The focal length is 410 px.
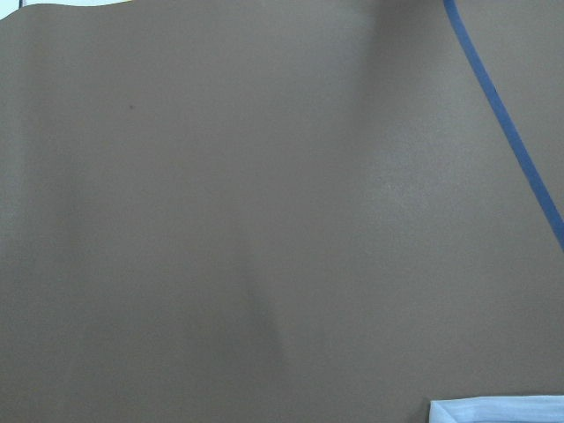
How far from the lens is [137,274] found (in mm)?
268

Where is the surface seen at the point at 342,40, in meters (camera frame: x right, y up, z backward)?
(0.050, 0.144, -0.342)

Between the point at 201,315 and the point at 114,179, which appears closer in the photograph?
the point at 201,315

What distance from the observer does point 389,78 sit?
32.6cm

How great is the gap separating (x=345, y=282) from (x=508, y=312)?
10.3cm

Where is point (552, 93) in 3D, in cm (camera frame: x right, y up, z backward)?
(21.1, 9.4, -31.9)

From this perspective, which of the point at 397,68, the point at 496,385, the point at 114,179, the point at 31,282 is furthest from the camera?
the point at 397,68

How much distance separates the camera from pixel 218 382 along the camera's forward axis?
0.795ft

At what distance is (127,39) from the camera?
0.345 meters

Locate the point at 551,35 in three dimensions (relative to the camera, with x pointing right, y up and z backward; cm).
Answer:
(22.6, 15.0, -34.2)

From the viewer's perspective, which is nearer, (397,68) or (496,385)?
(496,385)

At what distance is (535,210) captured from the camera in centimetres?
28.2

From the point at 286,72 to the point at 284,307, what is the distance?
0.186 metres

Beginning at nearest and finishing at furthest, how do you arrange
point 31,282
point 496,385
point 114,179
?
point 496,385 → point 31,282 → point 114,179

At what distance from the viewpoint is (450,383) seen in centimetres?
24.1

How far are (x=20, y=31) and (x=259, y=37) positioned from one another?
20.4cm

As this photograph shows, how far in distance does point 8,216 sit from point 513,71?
15.58 inches

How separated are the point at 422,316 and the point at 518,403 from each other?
69mm

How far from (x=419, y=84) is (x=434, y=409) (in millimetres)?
234

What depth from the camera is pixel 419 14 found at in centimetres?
35.2

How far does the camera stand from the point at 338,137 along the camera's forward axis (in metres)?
0.306

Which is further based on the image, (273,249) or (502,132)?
(502,132)

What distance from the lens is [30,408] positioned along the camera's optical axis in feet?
0.778
